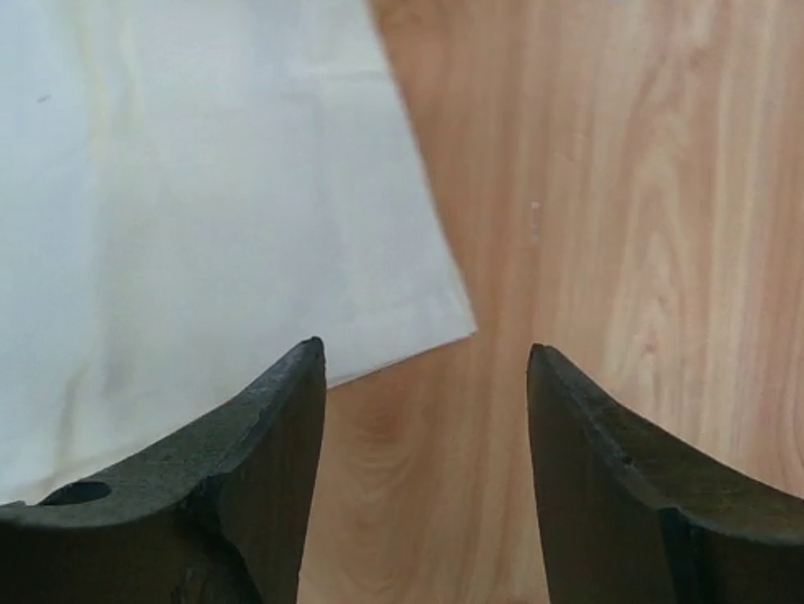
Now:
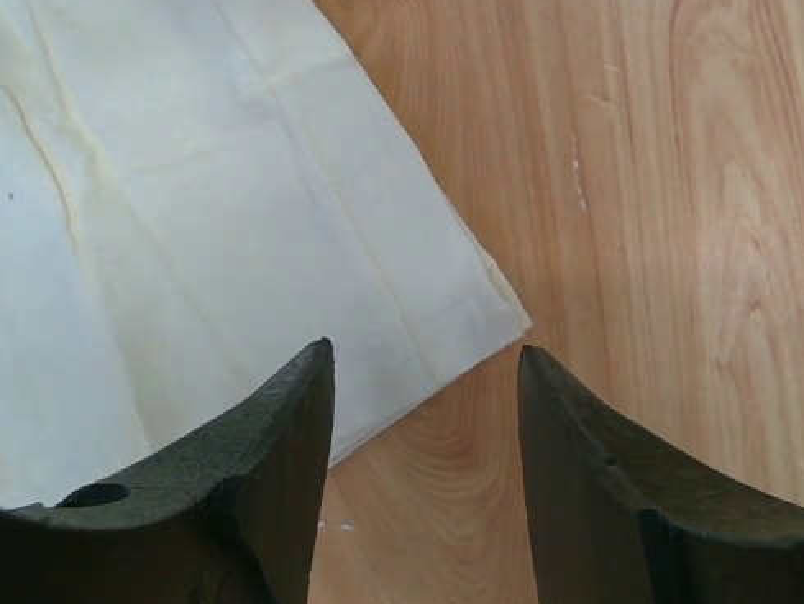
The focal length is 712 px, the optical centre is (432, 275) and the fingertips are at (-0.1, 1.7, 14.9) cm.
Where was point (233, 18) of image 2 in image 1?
[303, 11]
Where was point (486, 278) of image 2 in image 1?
[449, 281]
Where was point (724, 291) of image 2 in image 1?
[628, 332]
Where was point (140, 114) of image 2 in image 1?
[183, 67]
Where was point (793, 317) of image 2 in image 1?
[676, 364]
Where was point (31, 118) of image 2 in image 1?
[88, 37]
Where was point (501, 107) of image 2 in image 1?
[487, 145]
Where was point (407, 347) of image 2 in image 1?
[364, 326]
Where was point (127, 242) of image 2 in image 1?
[138, 167]
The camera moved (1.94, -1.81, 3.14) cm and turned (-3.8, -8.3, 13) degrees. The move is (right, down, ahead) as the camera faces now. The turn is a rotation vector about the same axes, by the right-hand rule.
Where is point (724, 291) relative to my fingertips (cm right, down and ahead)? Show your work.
In image 1: (628, 332)
Lens distortion: small
With the camera's turn undone = (628, 332) rotated by (3.8, 8.3, -13) degrees = (746, 227)
Disparity in y = 227 - 291 = -64 px
Pixels from centre = 227 - 275 = -48 px
Depth = (focal length * move down - pixels from centre * move ahead) / disparity = (712 * (-1.81) - (-48) * 3.14) / (-64) = (-1288.72 - (-150.72)) / (-64) = -1138 / (-64) = 17.8 cm
Right of the camera = (x - centre x) * depth / focal length = (724 - 432) * 17.8 / 712 = 7.3 cm
Down from the camera = (y - centre y) * depth / focal length = (291 - 275) * 17.8 / 712 = 0.4 cm
From the fingertips = (right, down, depth) - fingertips = (7.3, 0.4, 17.8) - (-0.1, 1.7, 14.9) = (7.4, -1.3, 2.9) cm
Between the fingers? no
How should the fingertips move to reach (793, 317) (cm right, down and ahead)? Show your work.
In image 1: (676, 364)
Lens distortion: small
With the camera's turn undone = (676, 364) rotated by (3.8, 8.3, -13) degrees = (806, 248)
Disparity in y = 248 - 317 = -69 px
Pixels from centre = 248 - 275 = -27 px
Depth = (focal length * move down - pixels from centre * move ahead) / disparity = (712 * (-1.81) - (-27) * 3.14) / (-69) = (-1288.72 - (-84.78)) / (-69) = -1203.94 / (-69) = 17.4 cm
Right of the camera = (x - centre x) * depth / focal length = (793 - 432) * 17.4 / 712 = 8.8 cm
Down from the camera = (y - centre y) * depth / focal length = (317 - 275) * 17.4 / 712 = 1.0 cm
From the fingertips = (right, down, depth) - fingertips = (8.8, 1.0, 17.4) - (-0.1, 1.7, 14.9) = (8.9, -0.7, 2.5) cm
Between the fingers? no
